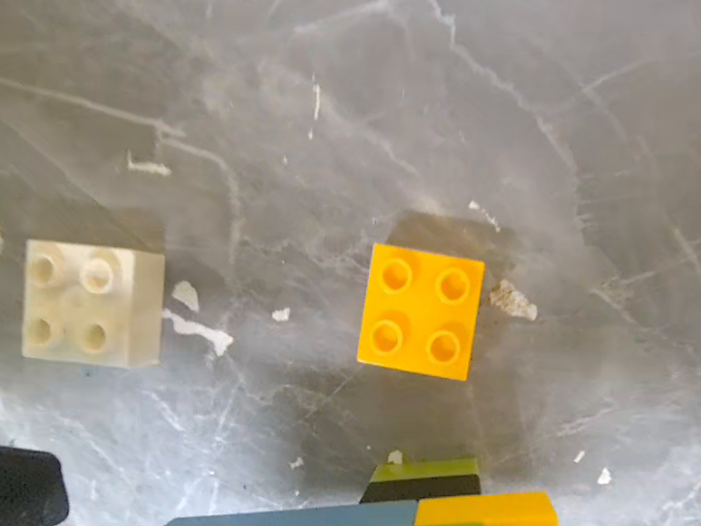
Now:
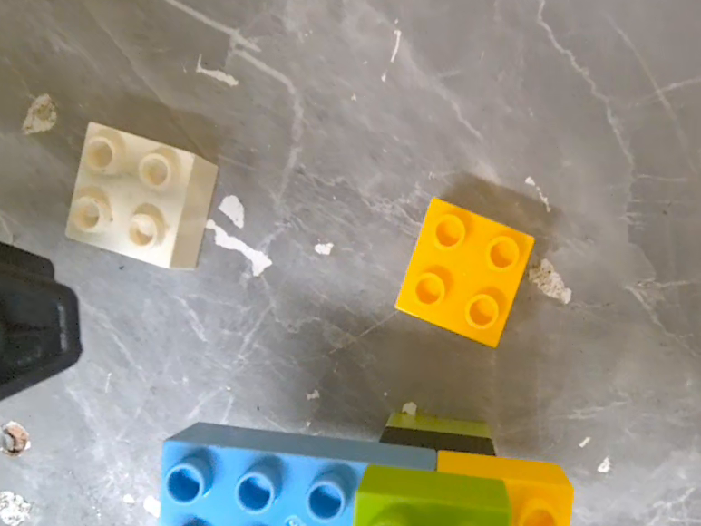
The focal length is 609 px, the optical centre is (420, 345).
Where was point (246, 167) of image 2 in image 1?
[192, 250]
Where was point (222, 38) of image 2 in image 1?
[148, 131]
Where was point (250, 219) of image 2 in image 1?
[205, 301]
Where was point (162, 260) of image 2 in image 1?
[121, 361]
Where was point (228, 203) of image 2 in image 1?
[180, 289]
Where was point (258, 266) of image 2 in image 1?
[220, 345]
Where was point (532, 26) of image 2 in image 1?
[448, 53]
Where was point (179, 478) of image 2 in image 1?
out of view
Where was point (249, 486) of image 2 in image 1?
out of view
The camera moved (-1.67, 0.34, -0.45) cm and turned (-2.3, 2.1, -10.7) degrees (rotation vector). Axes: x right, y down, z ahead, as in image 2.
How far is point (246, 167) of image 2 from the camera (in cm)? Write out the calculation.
Match in image 1: (192, 250)
Lens distortion: small, but non-square pixels can throw off triangulation
Estimated depth ≈ 19.2 cm
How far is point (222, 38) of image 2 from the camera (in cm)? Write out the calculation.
Match in image 1: (148, 131)
Lens distortion: small, but non-square pixels can throw off triangulation
Estimated depth ≈ 18.9 cm
